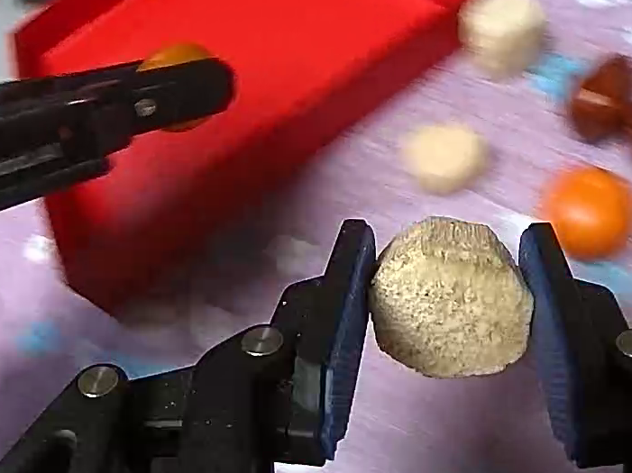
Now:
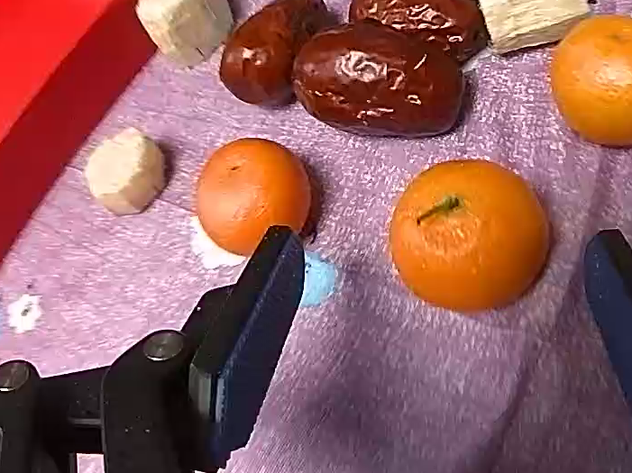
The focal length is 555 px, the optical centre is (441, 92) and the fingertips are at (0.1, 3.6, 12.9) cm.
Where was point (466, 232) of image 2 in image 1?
out of view
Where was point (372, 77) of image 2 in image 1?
out of view
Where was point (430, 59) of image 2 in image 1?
out of view
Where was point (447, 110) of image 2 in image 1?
out of view
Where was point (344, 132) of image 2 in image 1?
out of view
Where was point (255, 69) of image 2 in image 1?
[604, 114]
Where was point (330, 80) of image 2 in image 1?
out of view
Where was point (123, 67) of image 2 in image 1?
[430, 61]
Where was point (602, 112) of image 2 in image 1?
out of view
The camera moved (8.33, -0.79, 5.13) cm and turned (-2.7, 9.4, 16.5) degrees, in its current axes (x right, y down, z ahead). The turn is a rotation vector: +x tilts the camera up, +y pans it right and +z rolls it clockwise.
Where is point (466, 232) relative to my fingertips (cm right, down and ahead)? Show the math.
In image 1: out of view, so can't triangulate
Depth by eye ≈ 11.3 cm
Right of the camera = (x - centre x) * depth / focal length = (466 - 441) * 11.3 / 555 = 0.5 cm
Down from the camera = (y - centre y) * depth / focal length = (232 - 92) * 11.3 / 555 = 2.9 cm
From the fingertips = (right, down, depth) - fingertips = (0.5, 2.9, 11.3) - (0.1, 3.6, 12.9) = (0.4, -0.7, -1.6) cm
Is that point where the fingertips would close? maybe
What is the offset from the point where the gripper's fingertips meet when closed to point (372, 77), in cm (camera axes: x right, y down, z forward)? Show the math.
In image 1: out of view, so can't triangulate
Depth by eye ≈ 15.3 cm
Right of the camera = (x - centre x) * depth / focal length = (372 - 441) * 15.3 / 555 = -1.9 cm
Down from the camera = (y - centre y) * depth / focal length = (77 - 92) * 15.3 / 555 = -0.4 cm
From the fingertips = (right, down, depth) - fingertips = (-1.9, -0.4, 15.3) - (0.1, 3.6, 12.9) = (-2.0, -4.0, 2.4) cm
Is that point where the fingertips would close? no
